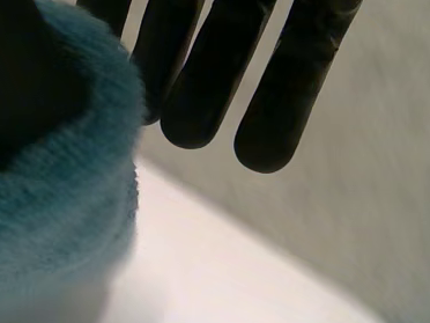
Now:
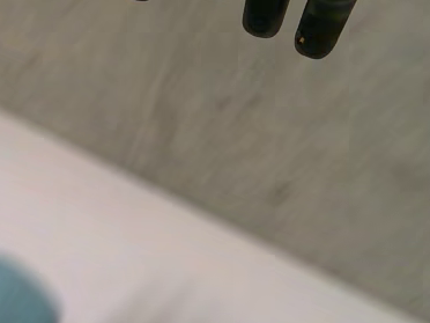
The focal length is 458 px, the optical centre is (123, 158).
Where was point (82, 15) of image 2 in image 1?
out of view
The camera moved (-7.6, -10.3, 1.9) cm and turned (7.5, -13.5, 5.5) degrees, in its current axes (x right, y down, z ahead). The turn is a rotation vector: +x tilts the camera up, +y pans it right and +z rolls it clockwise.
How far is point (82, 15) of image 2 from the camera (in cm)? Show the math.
Match in image 1: out of view, so can't triangulate
Depth ~ 67.1 cm
